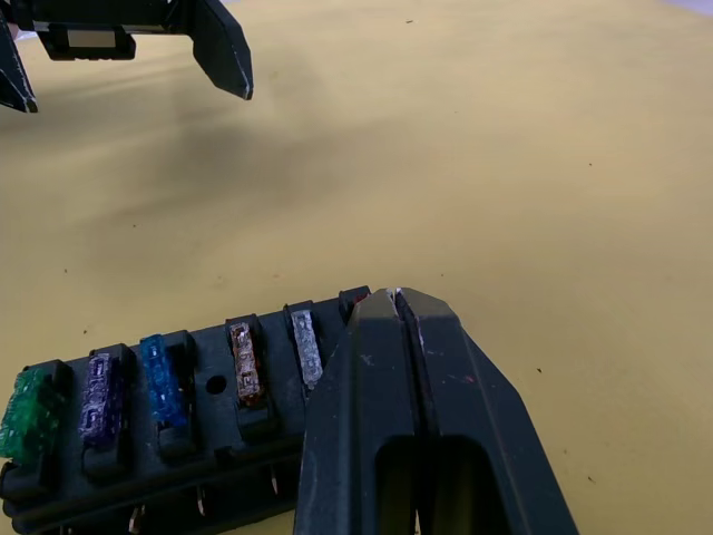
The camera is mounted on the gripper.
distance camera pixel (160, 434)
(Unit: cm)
about 10.3 cm
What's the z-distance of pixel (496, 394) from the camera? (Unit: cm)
about 6.6 cm
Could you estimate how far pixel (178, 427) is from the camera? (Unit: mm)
about 104 mm
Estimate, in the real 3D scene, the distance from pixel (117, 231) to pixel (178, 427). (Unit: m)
about 0.130 m
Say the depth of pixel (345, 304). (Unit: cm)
about 12.4 cm
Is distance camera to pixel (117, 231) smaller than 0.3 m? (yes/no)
yes
